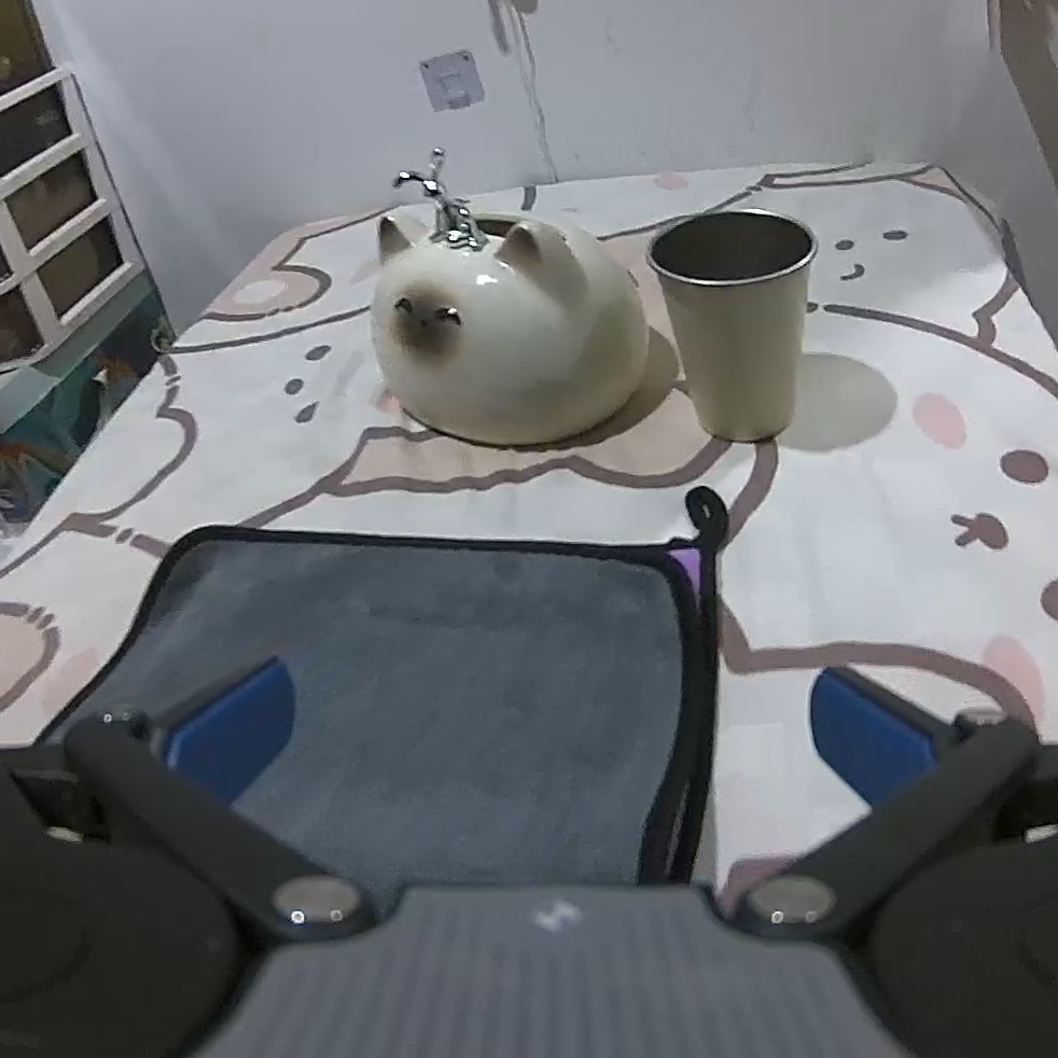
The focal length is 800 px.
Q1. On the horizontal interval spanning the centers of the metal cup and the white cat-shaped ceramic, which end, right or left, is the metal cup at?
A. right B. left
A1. A

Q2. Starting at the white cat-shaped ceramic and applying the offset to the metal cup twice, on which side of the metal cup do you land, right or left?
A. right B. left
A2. A

